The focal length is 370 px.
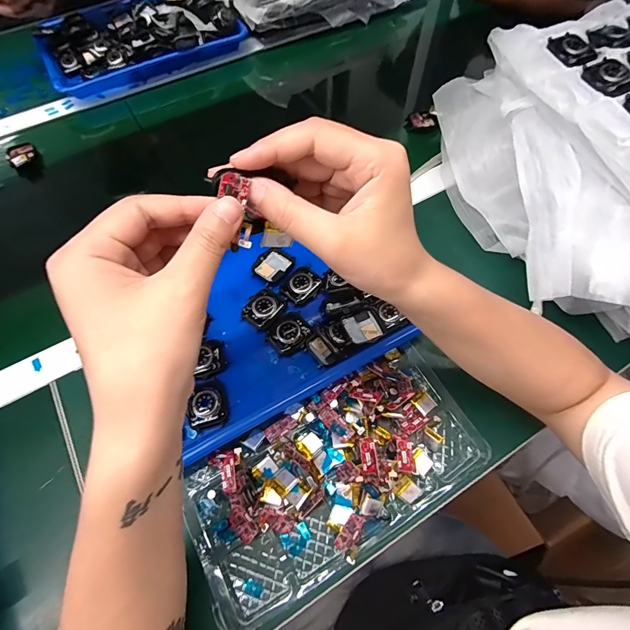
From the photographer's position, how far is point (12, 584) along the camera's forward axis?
317 millimetres

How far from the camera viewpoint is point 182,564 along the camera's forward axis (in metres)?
0.24

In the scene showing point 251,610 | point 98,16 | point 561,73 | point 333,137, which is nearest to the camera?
point 333,137

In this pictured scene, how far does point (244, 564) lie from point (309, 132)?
12.91 inches

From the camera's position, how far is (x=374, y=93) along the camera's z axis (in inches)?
44.79

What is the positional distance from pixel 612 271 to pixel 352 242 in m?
0.29

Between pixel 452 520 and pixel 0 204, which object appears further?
pixel 0 204

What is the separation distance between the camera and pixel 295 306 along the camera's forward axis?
0.39 metres

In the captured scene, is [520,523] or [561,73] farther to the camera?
[520,523]

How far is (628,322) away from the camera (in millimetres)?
377

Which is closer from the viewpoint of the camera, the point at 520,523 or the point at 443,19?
the point at 520,523

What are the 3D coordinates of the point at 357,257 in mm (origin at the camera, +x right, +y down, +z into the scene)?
(22, -30, 192)

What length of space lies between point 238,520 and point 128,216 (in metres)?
0.26

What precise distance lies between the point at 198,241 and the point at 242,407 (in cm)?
22.2

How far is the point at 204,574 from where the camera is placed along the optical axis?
29.3 cm

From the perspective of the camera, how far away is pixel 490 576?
36.1 cm

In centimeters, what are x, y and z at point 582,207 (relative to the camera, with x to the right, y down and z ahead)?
(25.1, -10.1, 34.4)

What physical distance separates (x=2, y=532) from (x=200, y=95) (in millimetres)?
712

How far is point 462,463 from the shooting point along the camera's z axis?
0.34m

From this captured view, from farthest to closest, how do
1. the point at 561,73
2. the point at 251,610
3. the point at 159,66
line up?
the point at 159,66, the point at 561,73, the point at 251,610

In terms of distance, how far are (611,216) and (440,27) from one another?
2.245 ft

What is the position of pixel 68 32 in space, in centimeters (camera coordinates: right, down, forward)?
(-43.4, -49.8, 64.5)

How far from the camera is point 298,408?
0.35 metres
